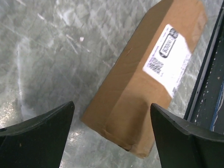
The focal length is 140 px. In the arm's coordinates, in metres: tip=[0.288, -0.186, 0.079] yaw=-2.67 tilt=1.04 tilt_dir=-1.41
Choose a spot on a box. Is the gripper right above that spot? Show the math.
Box: at (147, 73)
Spot straight below the gripper: (111, 106)
Gap right in the picture ≈ 0.039 m
Gap up in the picture ≈ 0.037 m
Picture right, in the arm's axes = (cos(yaw), sin(yaw)) = (cos(-2.67), sin(-2.67)) = (-0.891, -0.454)
Picture up, in the arm's axes = (-sin(yaw), cos(yaw)) = (0.454, -0.891)
Move = gap right × picture right + gap up × picture up = 0.039 × (-0.891, -0.454) + 0.037 × (0.454, -0.891) = (-0.018, -0.051) m
Goal = tip + move = (0.288, -0.186) + (-0.018, -0.051) = (0.270, -0.237) m
Length of the move = √((-0.018)² + (-0.051)²) = 0.054 m
Lined up (within 0.02 m)? 0.054 ≥ 0.02, so no
